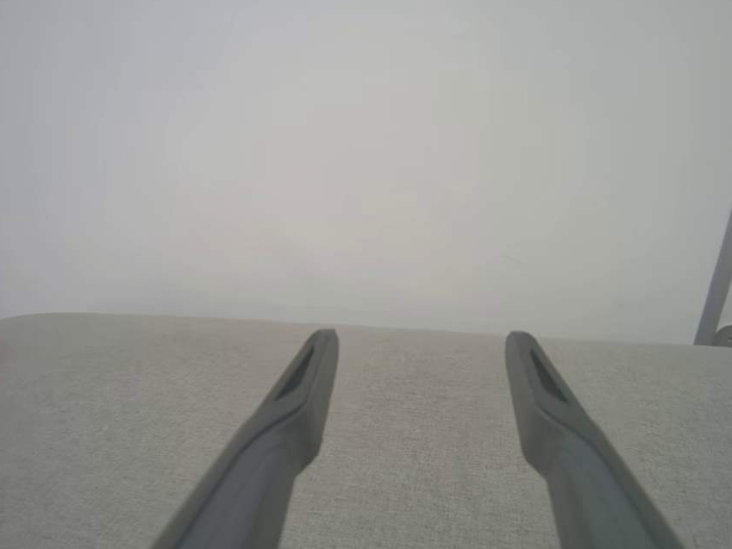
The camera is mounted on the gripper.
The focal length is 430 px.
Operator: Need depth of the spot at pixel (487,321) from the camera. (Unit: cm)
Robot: roughly 53.4 centimetres
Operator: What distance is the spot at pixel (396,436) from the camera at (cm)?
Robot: roughly 29.4 centimetres
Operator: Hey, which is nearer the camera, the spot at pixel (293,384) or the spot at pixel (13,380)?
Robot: the spot at pixel (293,384)
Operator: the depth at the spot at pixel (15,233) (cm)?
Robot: roughly 66.4 centimetres
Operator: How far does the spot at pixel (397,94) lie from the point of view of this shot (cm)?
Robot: roughly 45.0 centimetres
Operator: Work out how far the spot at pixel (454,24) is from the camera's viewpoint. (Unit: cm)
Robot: roughly 40.7 centimetres
